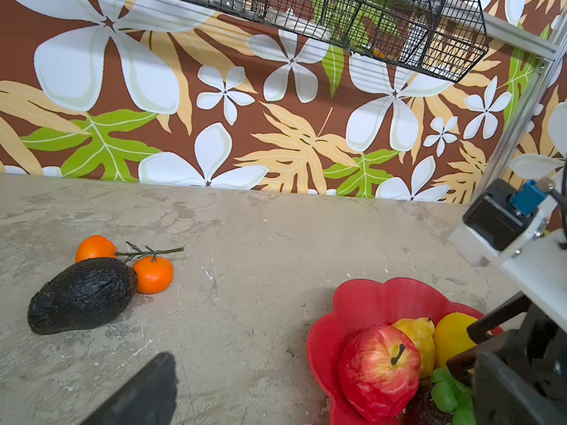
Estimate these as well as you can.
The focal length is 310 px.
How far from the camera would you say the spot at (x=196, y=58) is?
51.8 centimetres.
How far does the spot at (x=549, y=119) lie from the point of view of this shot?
66.3 centimetres.
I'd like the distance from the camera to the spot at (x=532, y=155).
70.0 centimetres.
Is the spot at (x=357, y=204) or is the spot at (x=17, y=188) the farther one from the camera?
The spot at (x=357, y=204).
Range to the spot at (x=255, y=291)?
40.2 centimetres.
